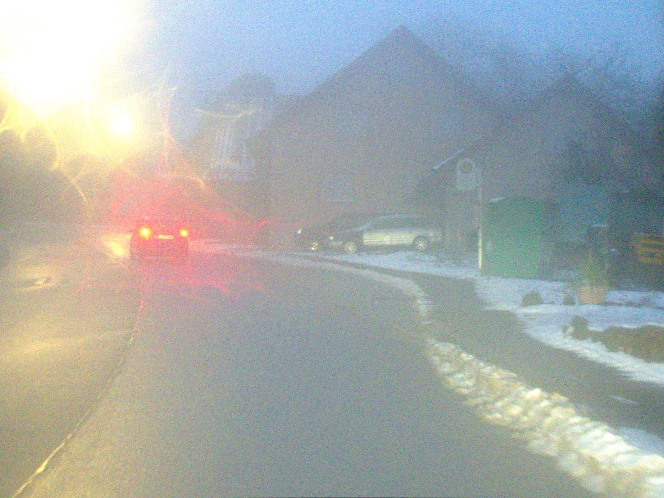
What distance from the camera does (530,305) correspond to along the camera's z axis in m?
23.5

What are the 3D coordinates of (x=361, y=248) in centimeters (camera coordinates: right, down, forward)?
(111, -2, 5400)

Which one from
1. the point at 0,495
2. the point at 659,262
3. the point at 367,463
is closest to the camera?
the point at 0,495

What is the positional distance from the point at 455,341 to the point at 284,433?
7173mm

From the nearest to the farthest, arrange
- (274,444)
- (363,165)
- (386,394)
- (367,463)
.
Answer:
(367,463) < (274,444) < (386,394) < (363,165)

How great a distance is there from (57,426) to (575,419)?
387cm

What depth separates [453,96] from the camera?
59.4 metres

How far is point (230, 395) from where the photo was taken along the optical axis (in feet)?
42.2

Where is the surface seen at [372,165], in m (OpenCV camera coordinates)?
(1.71, -3.47, 59.42)

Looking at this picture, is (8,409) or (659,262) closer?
(8,409)

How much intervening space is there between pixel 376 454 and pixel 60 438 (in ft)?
7.51

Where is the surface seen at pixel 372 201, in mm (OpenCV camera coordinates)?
(1698, -1973, 59383)

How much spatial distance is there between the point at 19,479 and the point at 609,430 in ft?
12.7

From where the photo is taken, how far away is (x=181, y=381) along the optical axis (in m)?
13.8

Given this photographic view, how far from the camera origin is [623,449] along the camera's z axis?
28.8 feet

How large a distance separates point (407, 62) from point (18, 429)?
50072mm

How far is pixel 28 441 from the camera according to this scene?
998 centimetres

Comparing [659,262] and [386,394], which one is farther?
[659,262]

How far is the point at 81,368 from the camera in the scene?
15.1m

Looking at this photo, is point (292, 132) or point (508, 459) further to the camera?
point (292, 132)

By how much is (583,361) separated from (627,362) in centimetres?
65

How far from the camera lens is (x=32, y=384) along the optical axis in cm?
1376

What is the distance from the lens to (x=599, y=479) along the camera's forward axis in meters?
8.62
